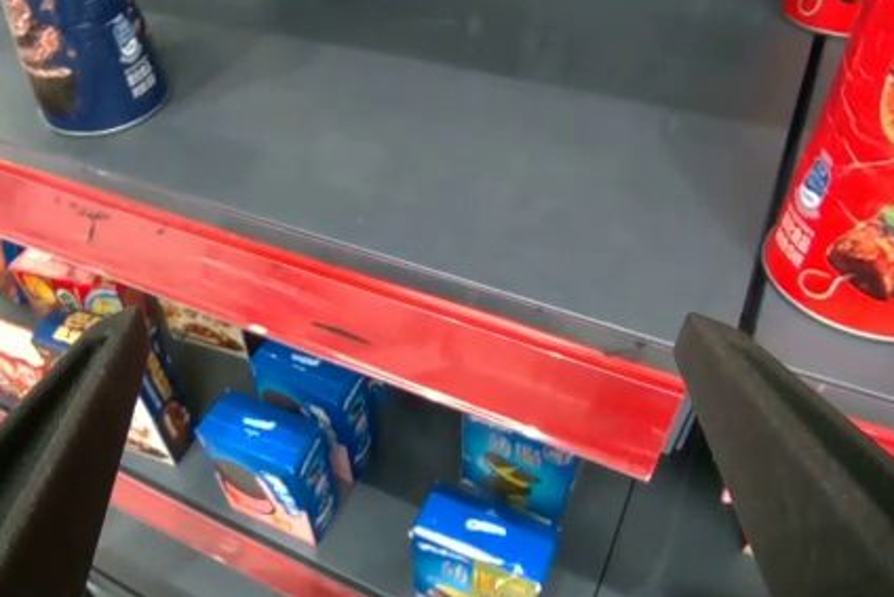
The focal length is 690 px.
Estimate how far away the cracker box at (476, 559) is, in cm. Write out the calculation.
True size ≈ 9.8 cm
Edges: (412, 534), (539, 585)
Apparent size = √((539 − 412)² + (585 − 534)²) = 137 px
Distance = focal length × true size ÷ apparent size = 690 × 9.8 ÷ 137 = 49.4 cm
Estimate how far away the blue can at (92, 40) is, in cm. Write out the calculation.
True size ≈ 5.9 cm
Edges: (22, 65), (143, 22)
Apparent size = √((143 − 22)² + (65 − 22)²) = 128 px
Distance = focal length × true size ÷ apparent size = 690 × 5.9 ÷ 128 = 31.8 cm
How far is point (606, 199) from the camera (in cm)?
27.6
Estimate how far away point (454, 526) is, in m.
0.510
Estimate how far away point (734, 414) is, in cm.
10.3
